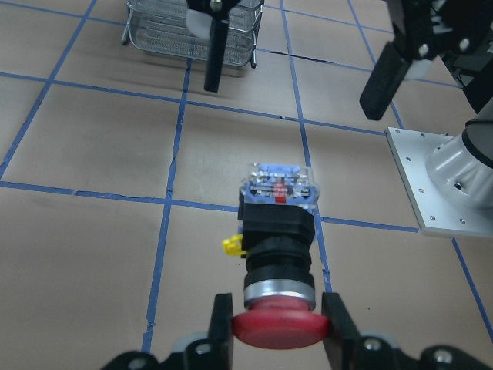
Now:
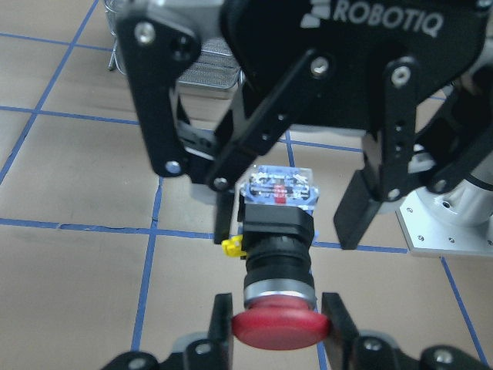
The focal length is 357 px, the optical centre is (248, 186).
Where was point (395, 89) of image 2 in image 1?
moved
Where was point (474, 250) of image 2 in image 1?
[484, 231]
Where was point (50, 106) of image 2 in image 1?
[63, 77]
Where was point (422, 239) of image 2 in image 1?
[434, 219]
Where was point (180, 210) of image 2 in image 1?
[194, 182]
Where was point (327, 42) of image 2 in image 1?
moved
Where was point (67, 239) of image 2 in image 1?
[82, 205]
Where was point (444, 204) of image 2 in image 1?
[455, 186]
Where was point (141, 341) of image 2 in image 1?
[157, 305]
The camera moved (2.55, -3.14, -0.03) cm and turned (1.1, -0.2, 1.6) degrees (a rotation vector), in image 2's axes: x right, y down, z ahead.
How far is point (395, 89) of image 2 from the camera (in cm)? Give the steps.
In image 1: it moved, so can't triangulate
Depth by eye ≈ 11.1 cm
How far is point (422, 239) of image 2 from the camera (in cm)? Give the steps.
In image 1: (434, 219)
Lens distortion: small
Without the rotation = (434, 219) rotated by (-1.1, 0.2, -1.6) degrees = (437, 221)
Disparity in y = 221 − 239 = -18 px
Pixels from centre = 221 − 186 = 35 px
Depth = (focal length × move down − pixels from centre × move ahead) / disparity = (357 × (-3.14) − 35 × (-0.03)) / (-18) = (-1120.98 − (-1.05)) / (-18) = -1119.93 / (-18) = 62.2 cm
